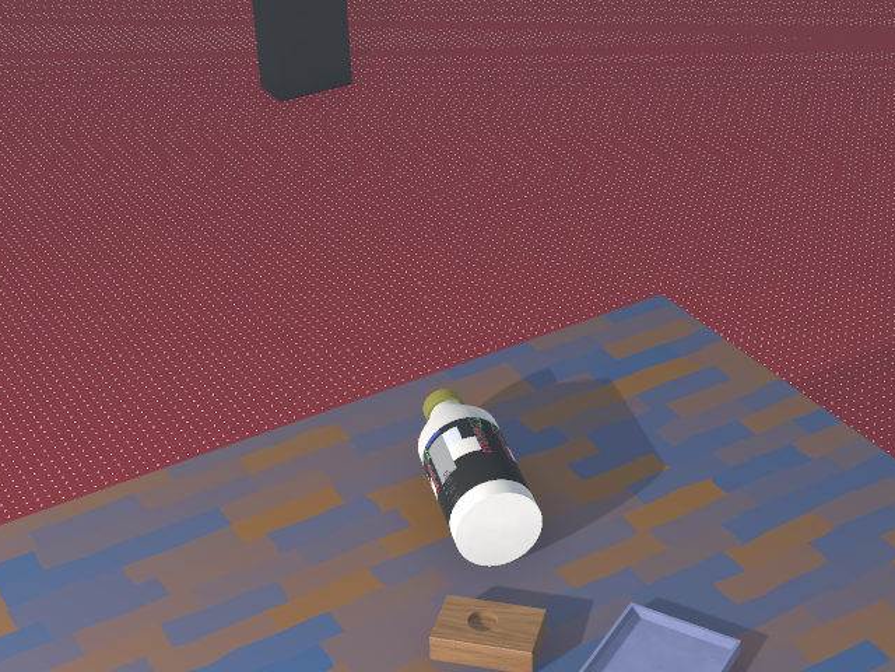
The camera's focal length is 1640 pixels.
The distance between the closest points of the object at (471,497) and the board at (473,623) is 4 cm.
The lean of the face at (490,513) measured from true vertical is 0 degrees.
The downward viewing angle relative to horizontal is 32 degrees.
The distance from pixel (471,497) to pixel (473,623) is 9 cm.
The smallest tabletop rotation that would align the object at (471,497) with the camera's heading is 13 degrees.
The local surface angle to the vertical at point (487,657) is 0 degrees.
